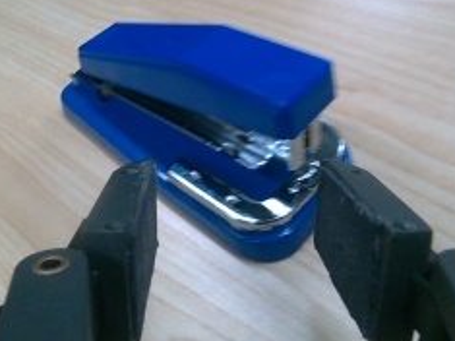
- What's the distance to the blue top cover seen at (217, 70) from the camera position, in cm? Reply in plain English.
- Seen from the camera, the blue top cover seen at (217, 70) lies at a depth of 12 cm.
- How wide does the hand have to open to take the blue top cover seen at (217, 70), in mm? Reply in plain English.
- The physical width of the blue top cover seen at (217, 70) comes out to 29 mm.
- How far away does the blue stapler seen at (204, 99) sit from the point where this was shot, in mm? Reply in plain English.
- Along the camera's viewing axis, the blue stapler seen at (204, 99) is 129 mm out.
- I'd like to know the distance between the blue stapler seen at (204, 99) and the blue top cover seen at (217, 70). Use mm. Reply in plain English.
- The segment joining the blue stapler seen at (204, 99) and the blue top cover seen at (217, 70) has a length of 11 mm.
